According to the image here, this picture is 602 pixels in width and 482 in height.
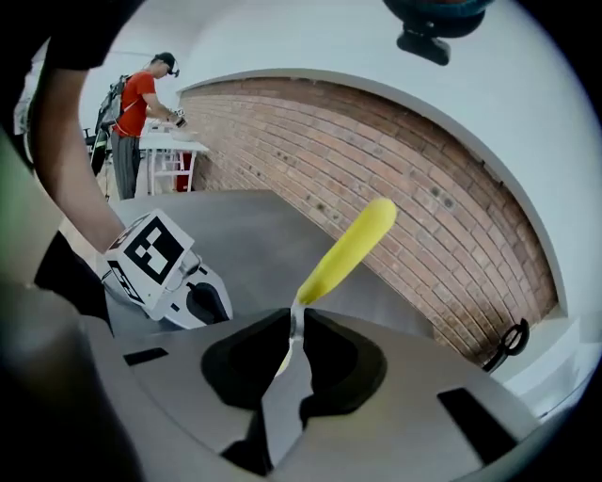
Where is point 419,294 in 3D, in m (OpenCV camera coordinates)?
(0.565, 0.263, 0.537)

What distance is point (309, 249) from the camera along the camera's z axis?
1.801ft

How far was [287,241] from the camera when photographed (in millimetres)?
524

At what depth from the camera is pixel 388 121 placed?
442 mm

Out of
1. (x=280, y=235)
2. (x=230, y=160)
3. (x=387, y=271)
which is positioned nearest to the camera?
(x=280, y=235)

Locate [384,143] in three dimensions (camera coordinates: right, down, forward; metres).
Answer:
(0.353, -0.402, 0.482)

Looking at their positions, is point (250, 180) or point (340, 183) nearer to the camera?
point (340, 183)

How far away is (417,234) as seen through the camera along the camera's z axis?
0.503 meters

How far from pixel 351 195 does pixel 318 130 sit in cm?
37.8

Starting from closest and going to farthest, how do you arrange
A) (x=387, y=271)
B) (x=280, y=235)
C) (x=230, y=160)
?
1. (x=280, y=235)
2. (x=387, y=271)
3. (x=230, y=160)

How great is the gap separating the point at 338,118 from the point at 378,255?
68.4cm

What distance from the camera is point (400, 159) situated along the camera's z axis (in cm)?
46.7

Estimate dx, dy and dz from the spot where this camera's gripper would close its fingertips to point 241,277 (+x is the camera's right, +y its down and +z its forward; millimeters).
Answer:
(-138, 40, 220)

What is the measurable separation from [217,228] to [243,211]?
15.7 centimetres

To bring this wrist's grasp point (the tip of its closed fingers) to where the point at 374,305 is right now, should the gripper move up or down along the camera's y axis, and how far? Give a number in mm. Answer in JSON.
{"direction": "down", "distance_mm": 186}

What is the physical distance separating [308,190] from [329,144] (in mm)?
255

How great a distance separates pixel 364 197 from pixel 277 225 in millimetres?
401

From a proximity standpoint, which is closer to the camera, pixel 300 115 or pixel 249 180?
pixel 300 115

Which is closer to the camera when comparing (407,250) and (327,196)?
(407,250)

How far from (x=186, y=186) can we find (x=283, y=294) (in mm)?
1713

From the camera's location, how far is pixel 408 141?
0.426 meters

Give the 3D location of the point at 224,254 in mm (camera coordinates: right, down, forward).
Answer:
(-203, 42, 353)

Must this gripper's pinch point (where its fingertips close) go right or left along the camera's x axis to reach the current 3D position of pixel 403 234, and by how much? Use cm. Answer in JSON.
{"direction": "right", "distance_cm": 45.4}

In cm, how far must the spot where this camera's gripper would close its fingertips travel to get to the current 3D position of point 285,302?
24.4

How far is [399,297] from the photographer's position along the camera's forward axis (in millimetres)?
562

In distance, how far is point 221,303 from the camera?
0.642 ft

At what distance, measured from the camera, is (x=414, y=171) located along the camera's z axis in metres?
0.451
